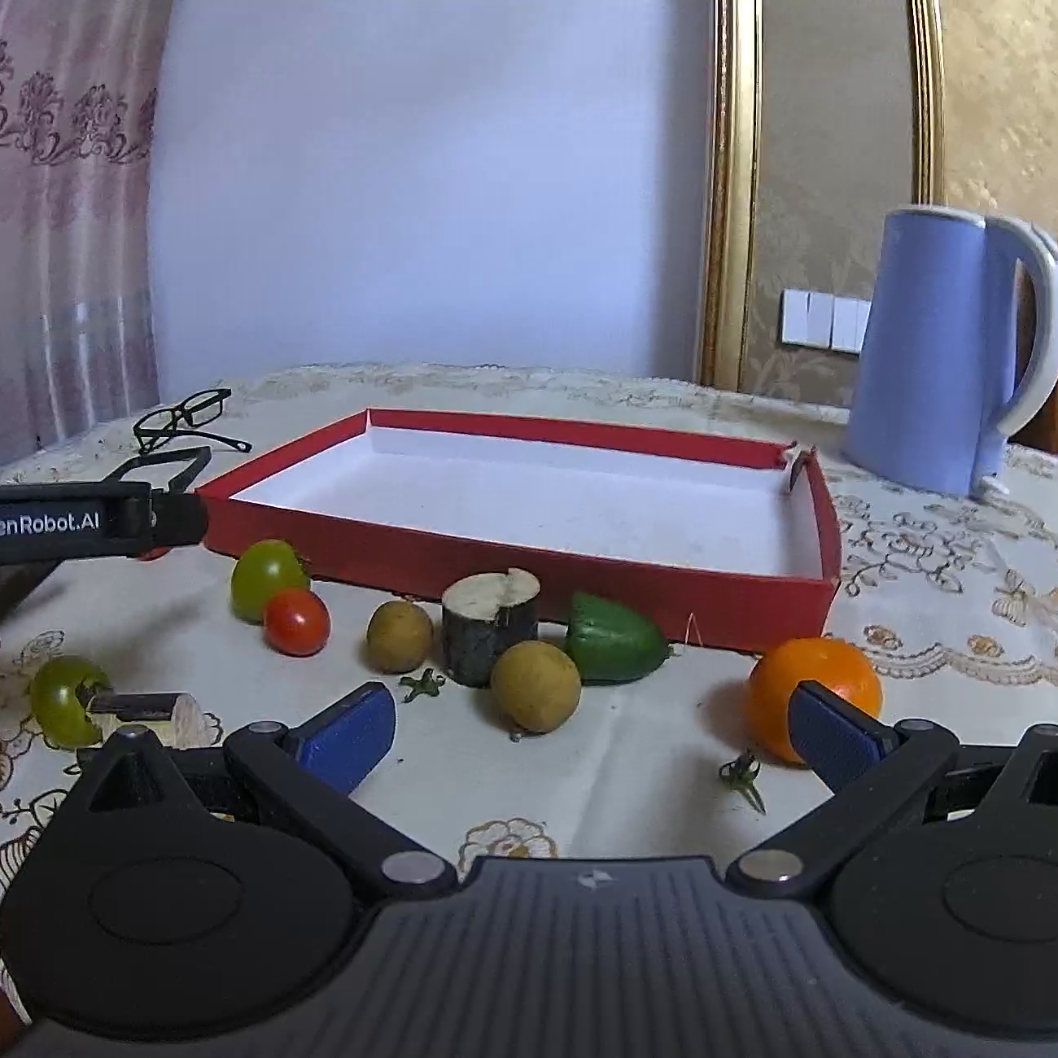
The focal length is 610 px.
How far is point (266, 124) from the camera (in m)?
0.892
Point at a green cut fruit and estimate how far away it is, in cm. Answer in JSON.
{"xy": [610, 644], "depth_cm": 20.2}
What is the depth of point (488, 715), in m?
0.193
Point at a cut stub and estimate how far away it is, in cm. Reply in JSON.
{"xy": [488, 611], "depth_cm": 20.1}
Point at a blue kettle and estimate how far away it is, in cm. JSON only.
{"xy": [941, 402], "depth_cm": 40.7}
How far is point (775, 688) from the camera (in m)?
0.173
